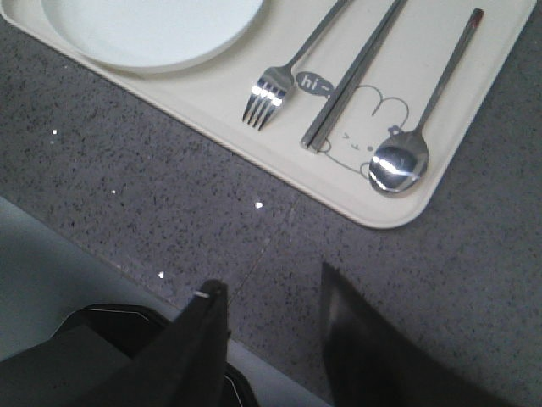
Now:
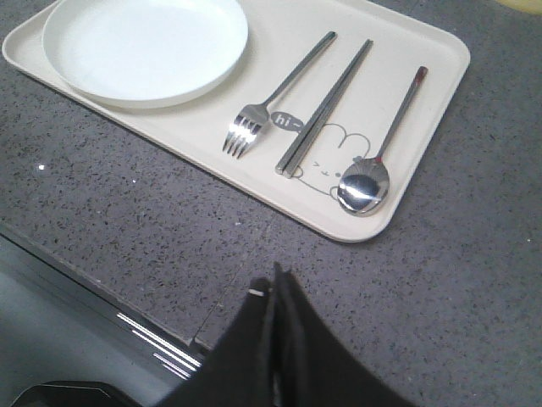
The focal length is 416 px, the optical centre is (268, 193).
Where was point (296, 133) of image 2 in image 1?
[325, 99]
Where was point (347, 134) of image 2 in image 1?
[383, 98]
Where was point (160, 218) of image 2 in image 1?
[177, 199]
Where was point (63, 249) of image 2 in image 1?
[81, 233]
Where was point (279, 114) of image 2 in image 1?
[306, 75]
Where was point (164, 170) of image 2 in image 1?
[180, 145]
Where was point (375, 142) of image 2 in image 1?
[415, 108]
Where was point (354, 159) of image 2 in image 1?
[389, 130]
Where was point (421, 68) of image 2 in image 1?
[475, 11]
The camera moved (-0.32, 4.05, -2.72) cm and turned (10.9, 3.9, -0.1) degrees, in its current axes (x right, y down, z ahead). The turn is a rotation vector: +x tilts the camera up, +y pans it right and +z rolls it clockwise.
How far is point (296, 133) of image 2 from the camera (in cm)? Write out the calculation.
In image 1: (325, 99)
Lens distortion: small
Corrected for the turn = (325, 99) rotated by (-10.9, -3.9, 0.1) degrees = (295, 180)
Shift in y = 180 - 133 = 47 px
Pixels from centre = 180 - 193 = -13 px
Depth = (focal length · move down - pixels from centre · move ahead) / shift = (416 · 4.05 - (-13) · (-2.72)) / 47 = (1684.8 - 35.36) / 47 = 1649.44 / 47 = 35.1 cm
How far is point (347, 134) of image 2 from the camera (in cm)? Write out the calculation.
In image 1: (383, 98)
Lens distortion: small
Corrected for the turn = (383, 98) rotated by (-10.9, -3.9, 0.1) degrees = (351, 180)
Shift in y = 180 - 134 = 46 px
Pixels from centre = 180 - 193 = -13 px
Depth = (focal length · move down - pixels from centre · move ahead) / shift = (416 · 4.05 - (-13) · (-2.72)) / 46 = (1684.8 - 35.36) / 46 = 1649.44 / 46 = 35.9 cm
